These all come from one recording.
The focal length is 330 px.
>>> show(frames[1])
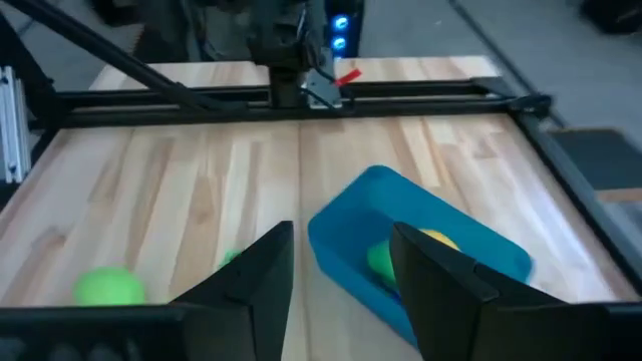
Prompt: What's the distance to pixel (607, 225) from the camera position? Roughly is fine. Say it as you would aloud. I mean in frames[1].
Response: Fifteen inches

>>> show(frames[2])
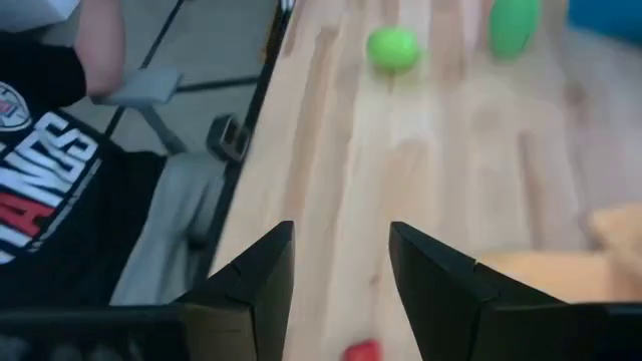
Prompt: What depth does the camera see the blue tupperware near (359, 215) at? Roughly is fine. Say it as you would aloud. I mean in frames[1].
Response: Sixteen inches

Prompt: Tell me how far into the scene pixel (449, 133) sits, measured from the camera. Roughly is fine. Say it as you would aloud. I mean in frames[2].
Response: Fourteen inches

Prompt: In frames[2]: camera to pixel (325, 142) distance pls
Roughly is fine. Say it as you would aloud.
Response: Sixteen inches

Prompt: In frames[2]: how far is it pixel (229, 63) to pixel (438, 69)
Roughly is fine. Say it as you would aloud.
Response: Seventy-three inches

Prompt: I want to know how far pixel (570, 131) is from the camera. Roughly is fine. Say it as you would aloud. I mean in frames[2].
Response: Thirteen inches

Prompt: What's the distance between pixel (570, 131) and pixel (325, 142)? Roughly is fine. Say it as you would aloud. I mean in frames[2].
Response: Ten inches

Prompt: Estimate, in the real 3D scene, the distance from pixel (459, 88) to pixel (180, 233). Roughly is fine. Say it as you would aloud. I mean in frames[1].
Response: Twenty inches

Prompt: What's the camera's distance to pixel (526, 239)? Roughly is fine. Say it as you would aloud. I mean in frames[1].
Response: Fifteen inches

